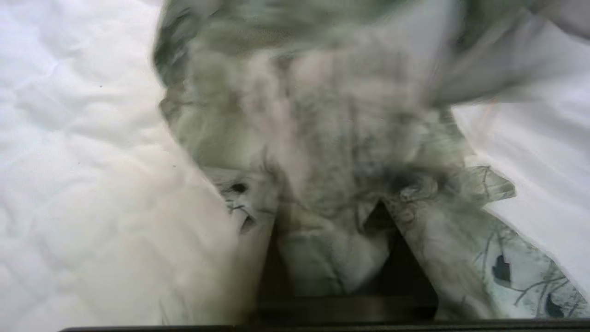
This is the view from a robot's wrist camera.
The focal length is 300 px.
Q: Depth of the spot at <1, 114> minus depth of the spot at <16, 223>? Answer in inches. Number only.
A: 1.6
Q: Need depth of the spot at <540, 171> from the camera. Answer in inches. Number only.
A: 11.1
Q: please estimate depth for the spot at <113, 154>
Answer in inches. Number only.
A: 10.6
Q: What's the camera depth reading for the spot at <48, 213>? Answer in inches. Number only.
A: 9.6
Q: Distance of the spot at <571, 214> from the lens? Answer in inches. Number only.
A: 10.5
Q: Where along the depth axis is the spot at <561, 170>, counting from the camera? Answer in inches. Number only.
A: 11.0
